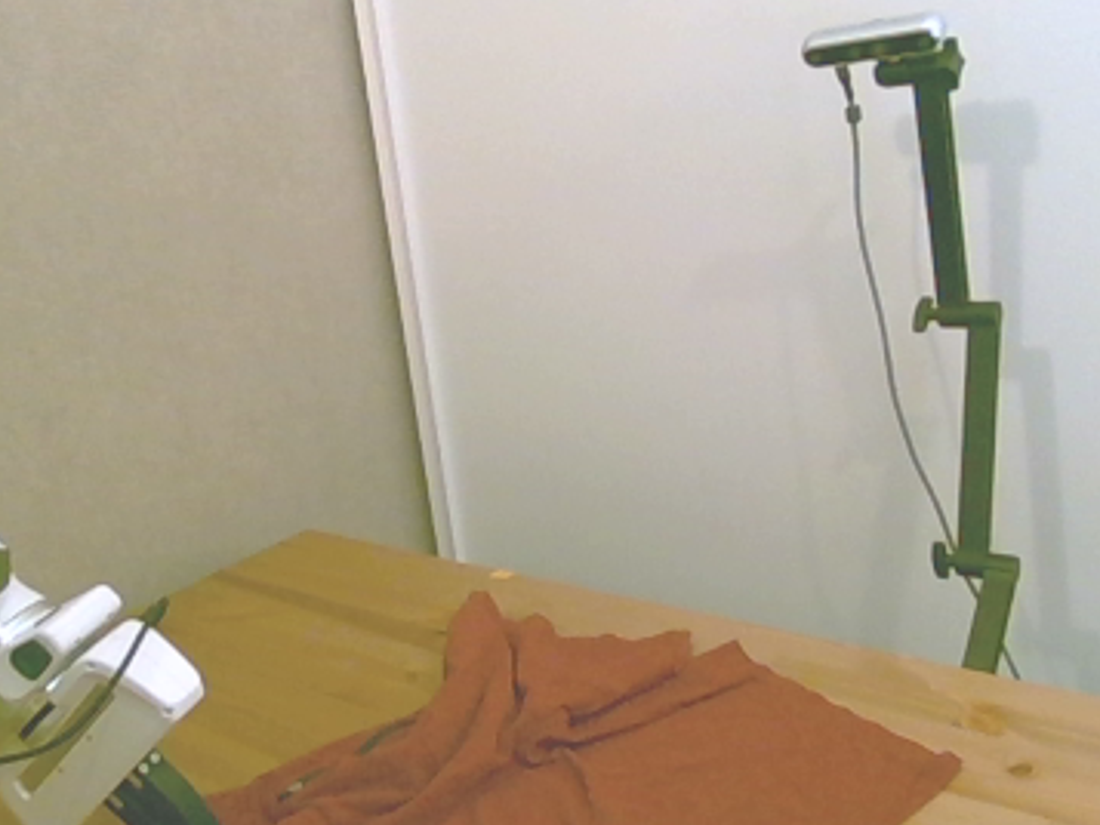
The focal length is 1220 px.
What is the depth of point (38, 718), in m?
0.793
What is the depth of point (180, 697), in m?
0.767
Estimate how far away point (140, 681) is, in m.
0.757
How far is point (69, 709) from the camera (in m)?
0.798
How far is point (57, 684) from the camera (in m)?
0.775
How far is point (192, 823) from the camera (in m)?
0.807
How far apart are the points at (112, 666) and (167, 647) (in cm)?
3.9
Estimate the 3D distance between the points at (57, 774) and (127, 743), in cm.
7.7
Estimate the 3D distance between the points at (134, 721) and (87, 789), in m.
0.082
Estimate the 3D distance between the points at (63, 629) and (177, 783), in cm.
13.8
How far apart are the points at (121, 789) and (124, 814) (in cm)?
2.0
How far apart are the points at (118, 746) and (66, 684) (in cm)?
5.4
